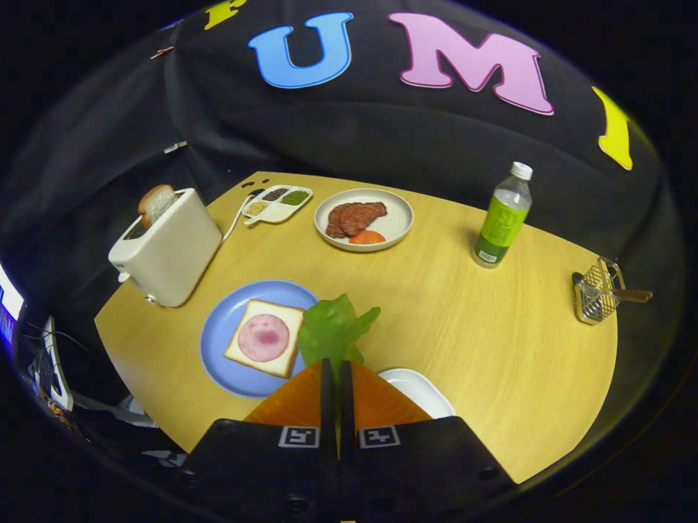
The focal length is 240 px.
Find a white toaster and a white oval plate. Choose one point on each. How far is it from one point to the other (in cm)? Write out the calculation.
White toaster: pixel (161, 256), depth ≈ 31.4 cm
White oval plate: pixel (393, 224), depth ≈ 47.3 cm
Offset in the image plane ≈ 41.6 cm
Depth offset = 47.3 − 31.4 = 15.9 cm
Total distance = √(offset in the image plane² + depth offset²) = √(41.6² + 15.9²) = 44.5 cm
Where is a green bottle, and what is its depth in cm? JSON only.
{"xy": [510, 204], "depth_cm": 26.6}
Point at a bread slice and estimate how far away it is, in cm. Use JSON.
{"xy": [277, 367], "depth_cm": 27.3}
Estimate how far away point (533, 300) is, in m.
0.32
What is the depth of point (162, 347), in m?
0.32
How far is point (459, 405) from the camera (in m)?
0.23
